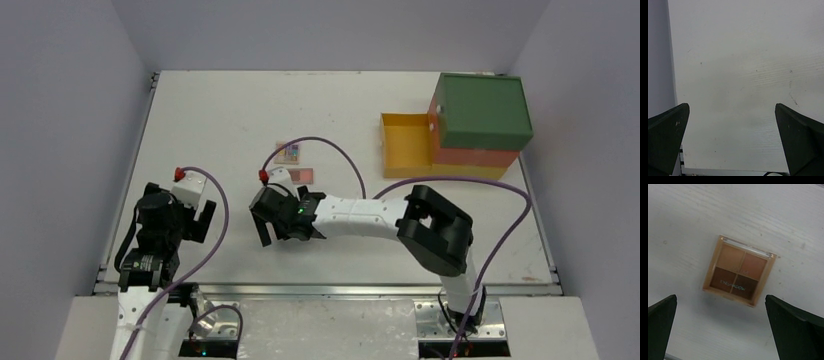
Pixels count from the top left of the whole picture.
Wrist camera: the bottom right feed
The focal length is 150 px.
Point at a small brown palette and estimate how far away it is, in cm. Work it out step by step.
Location: (739, 270)
Endpoints: (710, 262), (765, 281)
Size in the image = √((765 - 710)² + (281 - 262)²) = 58 px
Real size ≈ 6.8 cm
Depth = focal length · real size / size in the image = 150 · 6.8 / 58 = 17.6 cm
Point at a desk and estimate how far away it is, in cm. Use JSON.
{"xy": [656, 218], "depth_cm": 17.0}
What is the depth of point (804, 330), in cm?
8.0
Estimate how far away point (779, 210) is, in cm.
16.1
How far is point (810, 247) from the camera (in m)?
0.168
